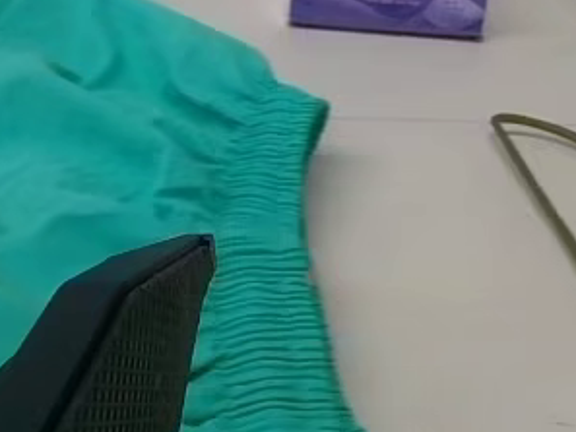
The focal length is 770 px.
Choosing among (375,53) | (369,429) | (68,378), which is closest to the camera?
(68,378)

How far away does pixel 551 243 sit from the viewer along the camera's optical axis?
279 millimetres

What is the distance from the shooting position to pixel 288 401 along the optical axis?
0.196 metres

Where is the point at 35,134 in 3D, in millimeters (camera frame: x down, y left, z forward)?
(-30, 91, 292)

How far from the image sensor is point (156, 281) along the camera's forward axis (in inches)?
3.41

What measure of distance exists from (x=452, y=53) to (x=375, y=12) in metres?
0.054

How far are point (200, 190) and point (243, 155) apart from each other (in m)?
0.028

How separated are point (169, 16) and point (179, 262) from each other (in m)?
0.294

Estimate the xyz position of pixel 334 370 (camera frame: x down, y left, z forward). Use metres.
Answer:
(0.042, -0.013, 0.208)

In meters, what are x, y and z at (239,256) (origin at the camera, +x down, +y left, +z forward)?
(0.012, 0.014, 0.242)

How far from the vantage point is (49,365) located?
0.070 meters

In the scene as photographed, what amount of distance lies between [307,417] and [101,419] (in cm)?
12.7

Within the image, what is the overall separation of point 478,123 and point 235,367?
20.7 centimetres

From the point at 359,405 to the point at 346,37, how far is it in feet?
0.973

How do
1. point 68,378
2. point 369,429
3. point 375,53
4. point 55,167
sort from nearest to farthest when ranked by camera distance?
1. point 68,378
2. point 369,429
3. point 55,167
4. point 375,53

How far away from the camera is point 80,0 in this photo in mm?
380

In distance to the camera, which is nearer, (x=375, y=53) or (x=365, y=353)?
(x=365, y=353)

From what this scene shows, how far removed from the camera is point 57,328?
7.5 cm

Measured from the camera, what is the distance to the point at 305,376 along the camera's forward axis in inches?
7.97

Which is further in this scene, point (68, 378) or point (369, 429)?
point (369, 429)

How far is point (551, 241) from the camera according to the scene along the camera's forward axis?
280 mm

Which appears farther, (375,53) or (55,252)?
(375,53)

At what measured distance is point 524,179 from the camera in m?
0.317
